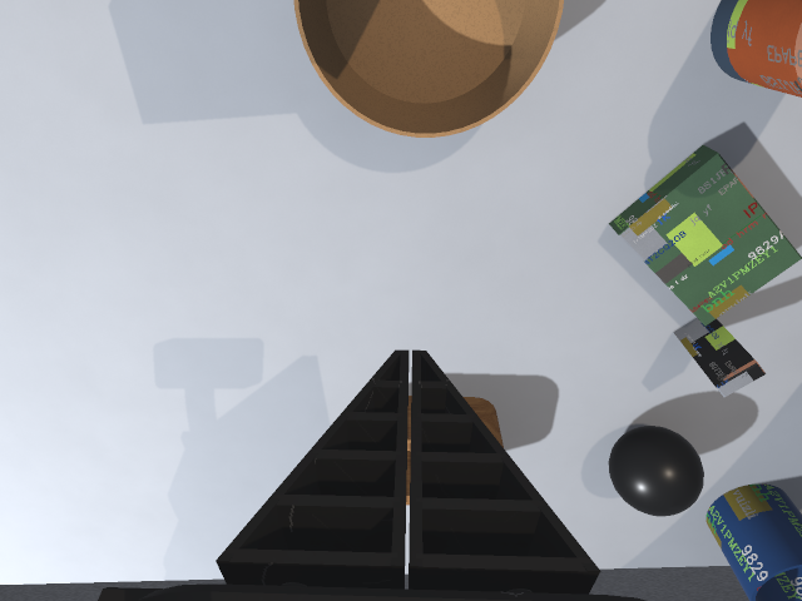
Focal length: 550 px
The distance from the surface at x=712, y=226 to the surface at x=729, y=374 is 7.7cm.
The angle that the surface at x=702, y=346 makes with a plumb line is 0 deg.
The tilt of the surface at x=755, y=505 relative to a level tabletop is 90 deg.
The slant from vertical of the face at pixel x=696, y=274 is 90 deg.
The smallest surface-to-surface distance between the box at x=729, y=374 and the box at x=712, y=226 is 0.5cm.
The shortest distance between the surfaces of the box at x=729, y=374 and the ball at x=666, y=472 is 5.3cm.
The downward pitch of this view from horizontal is 61 deg.
